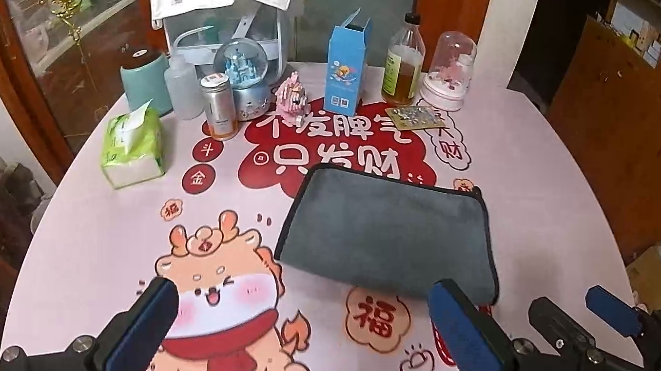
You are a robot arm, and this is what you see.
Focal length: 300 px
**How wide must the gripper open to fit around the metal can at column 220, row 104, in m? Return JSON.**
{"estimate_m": 0.050}

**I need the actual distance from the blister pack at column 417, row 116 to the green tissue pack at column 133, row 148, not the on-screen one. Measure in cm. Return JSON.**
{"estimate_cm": 52.7}

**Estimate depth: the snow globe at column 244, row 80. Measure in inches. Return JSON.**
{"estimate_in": 20.0}

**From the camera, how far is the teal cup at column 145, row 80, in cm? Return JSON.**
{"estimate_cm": 49.0}

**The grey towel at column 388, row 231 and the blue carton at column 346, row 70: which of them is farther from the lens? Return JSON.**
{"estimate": "blue carton"}

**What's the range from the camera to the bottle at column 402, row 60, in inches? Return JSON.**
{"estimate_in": 20.1}

